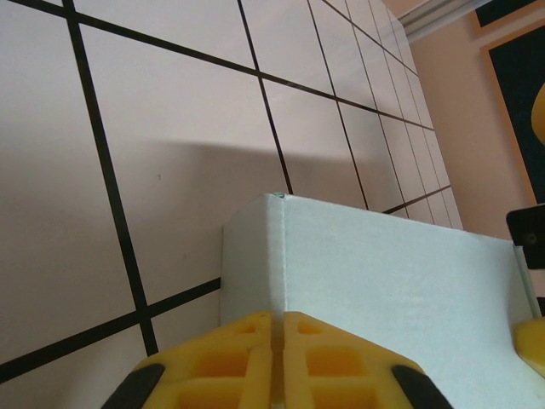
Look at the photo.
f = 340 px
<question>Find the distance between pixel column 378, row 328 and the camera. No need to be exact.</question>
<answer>5in.</answer>
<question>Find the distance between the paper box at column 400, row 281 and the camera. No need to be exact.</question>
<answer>5in.</answer>
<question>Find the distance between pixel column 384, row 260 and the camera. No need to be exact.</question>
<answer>5in.</answer>
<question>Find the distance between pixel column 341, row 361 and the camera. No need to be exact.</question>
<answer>3in.</answer>
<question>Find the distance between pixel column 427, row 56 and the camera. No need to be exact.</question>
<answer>25in.</answer>
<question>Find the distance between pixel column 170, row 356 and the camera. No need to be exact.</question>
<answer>3in.</answer>
